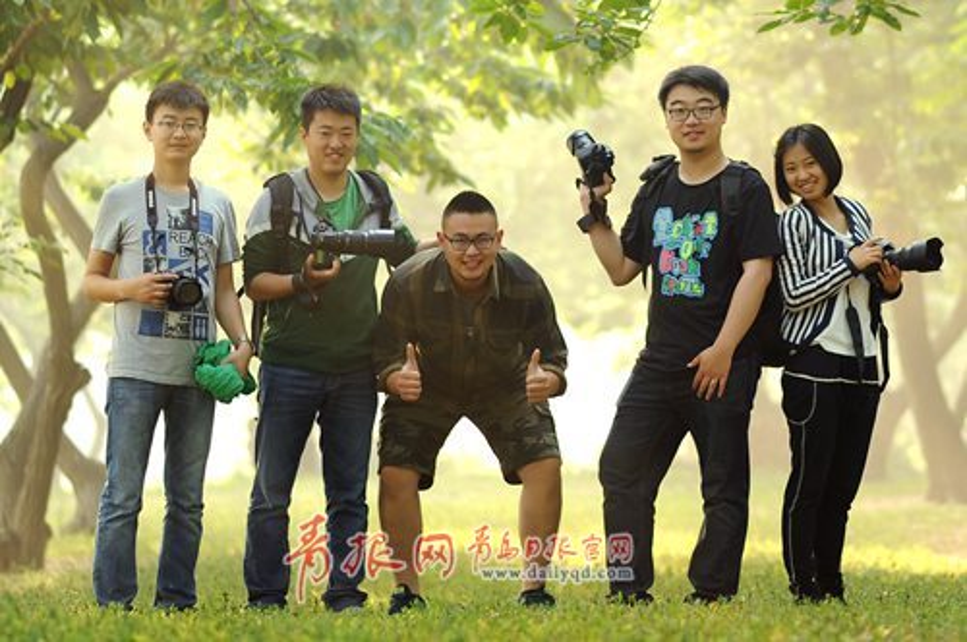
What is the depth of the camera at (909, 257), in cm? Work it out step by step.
Opposite edges: (883, 259), (942, 251)
Physical span: about 19.4 cm
Span in the image = sqrt((942 - 883)^2 + (259 - 251)^2) = 60 px
Focal length: about 2280 px
Depth = focal length * physical span / span in the image = 2280 * 19.4 / 60 = 737.2 cm
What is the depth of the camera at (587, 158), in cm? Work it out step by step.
Opposite edges: (577, 130), (601, 185)
Physical span: about 19.7 cm
Span in the image = sqrt((601 - 577)^2 + (185 - 130)^2) = 60 px
Depth = focal length * physical span / span in the image = 2280 * 19.7 / 60 = 748.6 cm
